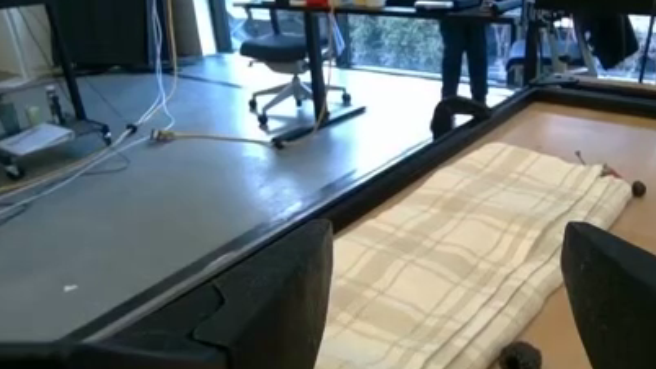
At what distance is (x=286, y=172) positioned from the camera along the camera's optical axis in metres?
2.622

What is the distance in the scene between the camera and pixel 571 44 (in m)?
2.644

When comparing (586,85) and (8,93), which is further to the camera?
(8,93)

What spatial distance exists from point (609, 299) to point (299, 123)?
312.9cm

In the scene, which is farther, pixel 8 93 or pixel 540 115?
pixel 8 93

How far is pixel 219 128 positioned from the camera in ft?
10.727

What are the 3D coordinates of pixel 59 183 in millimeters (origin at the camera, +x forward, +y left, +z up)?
(2767, 1288, 9)

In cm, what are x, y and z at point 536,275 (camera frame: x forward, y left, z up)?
(33.8, -13.8, -6.0)

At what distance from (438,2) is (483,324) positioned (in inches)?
84.83

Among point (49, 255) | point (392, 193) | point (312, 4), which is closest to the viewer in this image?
point (392, 193)

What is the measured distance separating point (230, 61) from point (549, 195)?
14.918 ft

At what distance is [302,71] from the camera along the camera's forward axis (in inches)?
129.54

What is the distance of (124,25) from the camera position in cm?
381.2

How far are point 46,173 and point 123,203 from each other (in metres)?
0.670

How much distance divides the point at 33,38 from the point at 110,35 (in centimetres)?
62.4

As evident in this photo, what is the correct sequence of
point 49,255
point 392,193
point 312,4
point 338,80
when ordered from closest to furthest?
1. point 392,193
2. point 49,255
3. point 312,4
4. point 338,80

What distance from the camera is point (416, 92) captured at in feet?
11.780

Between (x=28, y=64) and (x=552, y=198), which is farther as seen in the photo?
(x=28, y=64)

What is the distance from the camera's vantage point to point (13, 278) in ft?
6.658

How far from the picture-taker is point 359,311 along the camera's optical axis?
0.318 meters

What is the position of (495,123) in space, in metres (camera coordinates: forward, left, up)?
(0.666, -0.219, 0.080)

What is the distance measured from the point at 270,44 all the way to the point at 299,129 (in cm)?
54.0

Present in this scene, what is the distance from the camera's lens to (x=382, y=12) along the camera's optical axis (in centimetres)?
229.9
